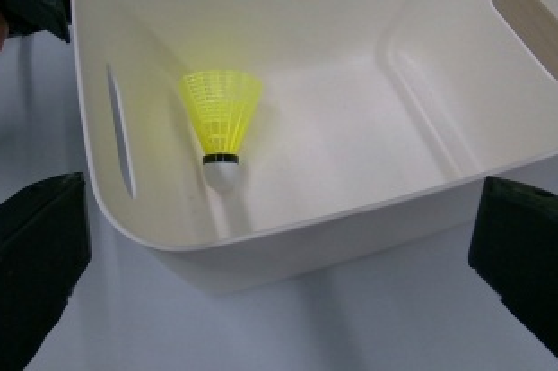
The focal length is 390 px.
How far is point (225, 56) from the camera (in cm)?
31.0
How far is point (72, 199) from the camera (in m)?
0.074
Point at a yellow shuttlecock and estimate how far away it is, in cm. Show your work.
Position in the image: (219, 124)
Edge pixels: (220, 70), (220, 190)
Apparent size = 190 − 70 = 120 px
True size ≈ 8.5 cm
Depth = focal length × true size / apparent size = 390 × 8.5 / 120 = 27.6 cm
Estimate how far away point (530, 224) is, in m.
0.071
